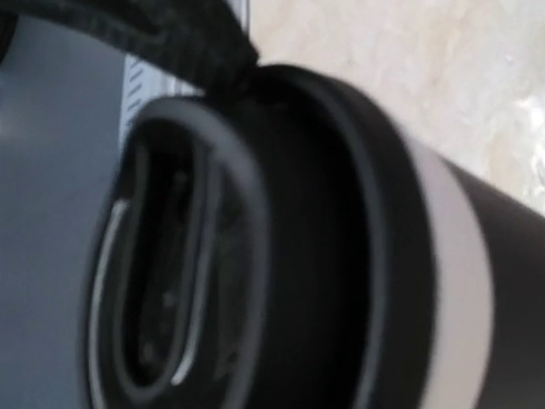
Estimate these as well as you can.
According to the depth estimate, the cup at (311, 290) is 3 inches from the camera.
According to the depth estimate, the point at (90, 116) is 19 inches from the camera.
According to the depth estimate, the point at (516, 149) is 8 inches from the camera.
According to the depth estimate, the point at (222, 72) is 4 inches from the camera.
